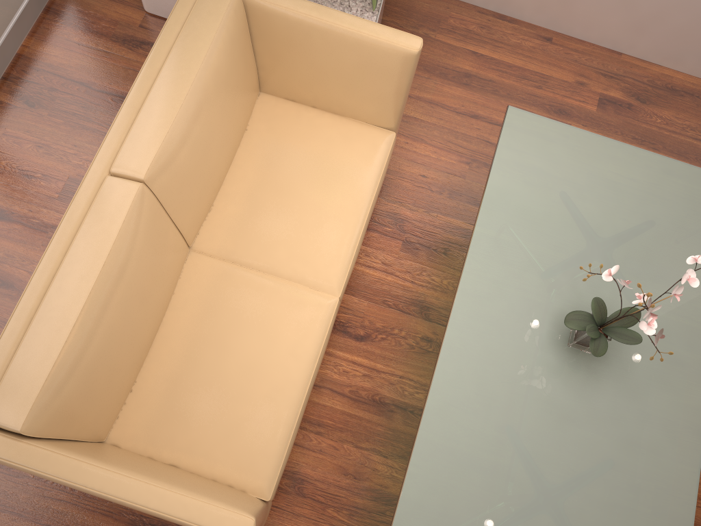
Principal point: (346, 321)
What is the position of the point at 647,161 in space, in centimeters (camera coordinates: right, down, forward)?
(117, -62, 234)

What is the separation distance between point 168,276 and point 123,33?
1617mm

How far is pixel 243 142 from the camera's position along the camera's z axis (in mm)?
2397

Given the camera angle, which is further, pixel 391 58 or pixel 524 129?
pixel 524 129

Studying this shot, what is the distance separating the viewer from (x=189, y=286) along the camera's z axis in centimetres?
220

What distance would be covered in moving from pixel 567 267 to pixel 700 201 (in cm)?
63

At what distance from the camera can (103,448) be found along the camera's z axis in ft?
6.18

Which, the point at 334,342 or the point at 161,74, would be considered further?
the point at 334,342

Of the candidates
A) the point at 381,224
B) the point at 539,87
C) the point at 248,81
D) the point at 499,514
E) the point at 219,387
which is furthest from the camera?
the point at 539,87

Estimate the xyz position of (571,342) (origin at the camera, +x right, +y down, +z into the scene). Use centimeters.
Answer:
(77, 7, 208)

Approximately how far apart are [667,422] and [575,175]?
95cm

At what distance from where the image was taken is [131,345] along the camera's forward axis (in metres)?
1.95

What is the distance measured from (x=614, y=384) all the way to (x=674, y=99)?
1925 mm

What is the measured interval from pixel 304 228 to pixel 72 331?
932 mm

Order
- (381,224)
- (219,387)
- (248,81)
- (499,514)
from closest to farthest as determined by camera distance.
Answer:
(499,514), (219,387), (248,81), (381,224)

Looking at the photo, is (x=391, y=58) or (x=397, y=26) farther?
(x=397, y=26)

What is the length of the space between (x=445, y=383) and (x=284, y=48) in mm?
1375

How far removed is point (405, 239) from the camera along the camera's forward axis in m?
2.78

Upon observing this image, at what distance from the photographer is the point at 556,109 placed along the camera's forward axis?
307cm

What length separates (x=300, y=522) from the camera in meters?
2.37

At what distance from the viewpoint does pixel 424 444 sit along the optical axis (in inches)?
76.5

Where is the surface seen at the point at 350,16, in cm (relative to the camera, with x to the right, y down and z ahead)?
(2, -108, 213)

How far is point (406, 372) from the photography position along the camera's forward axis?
2.59 meters
